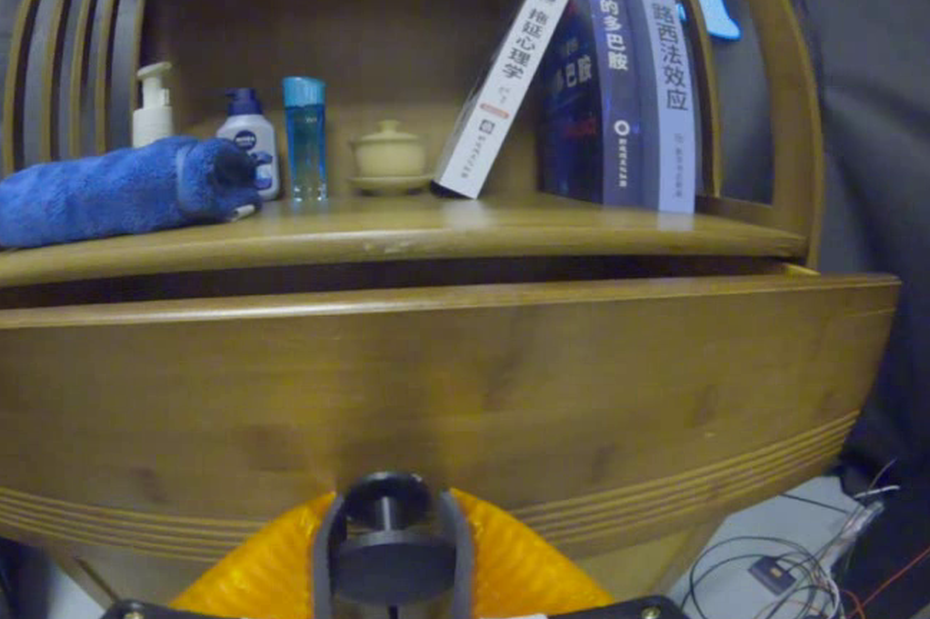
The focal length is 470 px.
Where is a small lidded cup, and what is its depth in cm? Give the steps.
Position in the image: (390, 154)
Edges: (354, 157), (426, 157)
Size in the image = 426 - 354 = 72 px
Real size ≈ 6.6 cm
Depth = focal length * real size / size in the image = 470 * 6.6 / 72 = 43.1 cm
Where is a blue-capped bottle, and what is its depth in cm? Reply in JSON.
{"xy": [248, 133], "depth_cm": 41.4}
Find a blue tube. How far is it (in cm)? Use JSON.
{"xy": [304, 136], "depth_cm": 41.3}
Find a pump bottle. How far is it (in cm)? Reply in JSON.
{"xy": [152, 109], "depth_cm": 37.6}
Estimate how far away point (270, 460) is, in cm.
14.3
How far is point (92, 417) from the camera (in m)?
0.135
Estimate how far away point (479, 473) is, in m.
0.150
